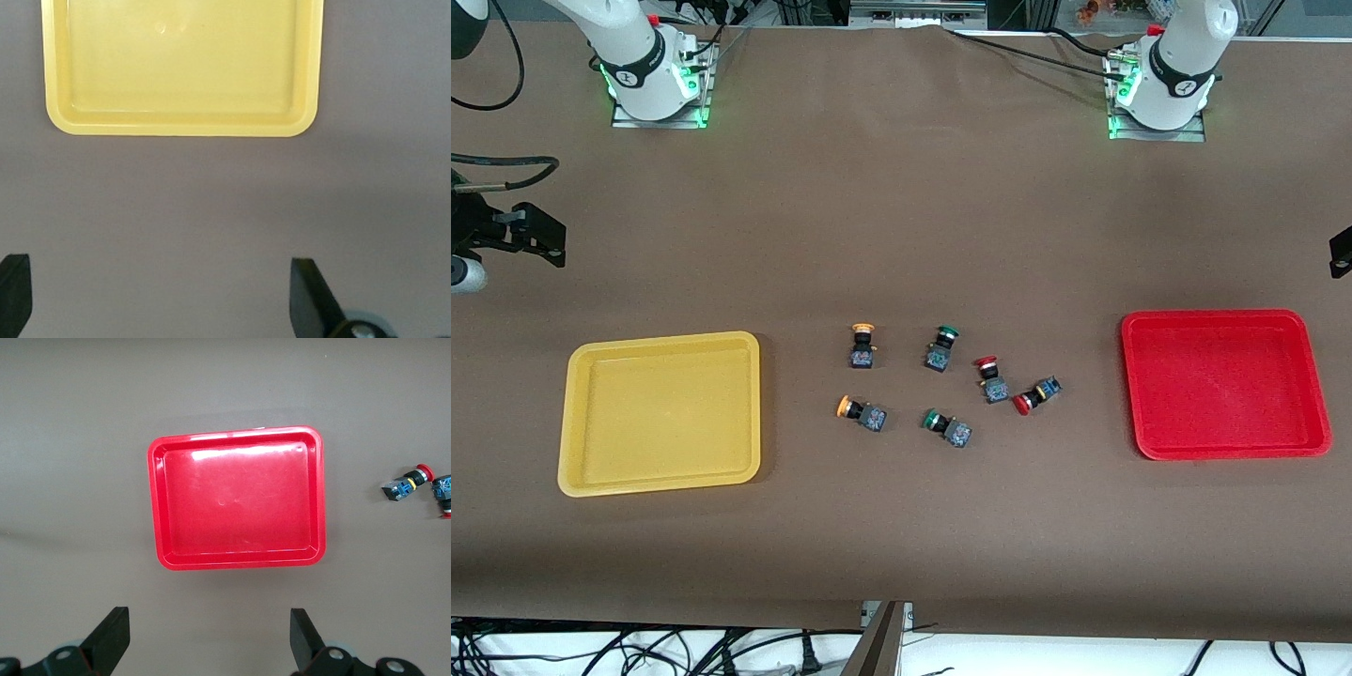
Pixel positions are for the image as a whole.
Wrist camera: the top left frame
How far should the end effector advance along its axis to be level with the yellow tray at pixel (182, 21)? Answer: Approx. 40.4 centimeters.
